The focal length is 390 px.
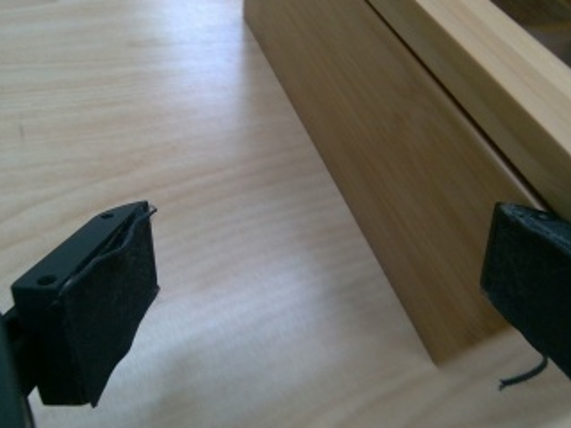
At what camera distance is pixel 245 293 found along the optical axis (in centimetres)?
14.6

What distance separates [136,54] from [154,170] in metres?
0.085

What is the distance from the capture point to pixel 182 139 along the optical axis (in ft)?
0.602

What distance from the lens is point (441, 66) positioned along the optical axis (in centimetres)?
10.6

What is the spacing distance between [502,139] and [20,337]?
10.9 centimetres

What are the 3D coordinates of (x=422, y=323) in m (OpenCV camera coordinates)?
(0.050, 0.040, 0.142)

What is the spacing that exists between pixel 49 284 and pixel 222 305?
83 mm

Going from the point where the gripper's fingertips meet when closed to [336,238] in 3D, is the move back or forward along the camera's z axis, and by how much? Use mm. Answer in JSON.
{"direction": "forward", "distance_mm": 51}

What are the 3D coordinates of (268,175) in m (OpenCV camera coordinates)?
(-0.008, -0.018, 0.179)

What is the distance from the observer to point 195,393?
126 millimetres

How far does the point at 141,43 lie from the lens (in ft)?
0.721

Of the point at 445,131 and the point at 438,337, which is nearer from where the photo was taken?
the point at 445,131

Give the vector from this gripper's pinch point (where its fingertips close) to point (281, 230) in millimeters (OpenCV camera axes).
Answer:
(-10, 0, 50)

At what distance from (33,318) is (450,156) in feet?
0.349

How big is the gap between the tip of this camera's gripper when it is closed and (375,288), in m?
0.054

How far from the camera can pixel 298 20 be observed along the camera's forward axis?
180mm

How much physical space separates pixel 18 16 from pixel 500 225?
0.878 feet

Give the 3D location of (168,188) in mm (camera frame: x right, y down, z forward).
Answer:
(-51, -11, 167)

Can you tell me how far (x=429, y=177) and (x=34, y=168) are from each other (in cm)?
15.8

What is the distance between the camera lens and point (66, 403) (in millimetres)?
69

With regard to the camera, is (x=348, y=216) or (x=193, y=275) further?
(x=348, y=216)

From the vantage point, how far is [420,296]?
0.456ft

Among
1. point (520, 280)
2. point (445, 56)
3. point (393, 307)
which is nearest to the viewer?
point (520, 280)

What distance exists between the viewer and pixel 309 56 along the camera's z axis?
17.8cm

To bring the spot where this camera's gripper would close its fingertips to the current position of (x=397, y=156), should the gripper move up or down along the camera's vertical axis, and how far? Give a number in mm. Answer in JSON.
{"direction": "up", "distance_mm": 28}

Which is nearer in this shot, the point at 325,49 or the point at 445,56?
the point at 445,56

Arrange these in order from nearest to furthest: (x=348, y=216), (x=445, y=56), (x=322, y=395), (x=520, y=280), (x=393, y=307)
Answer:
(x=520, y=280), (x=445, y=56), (x=322, y=395), (x=393, y=307), (x=348, y=216)
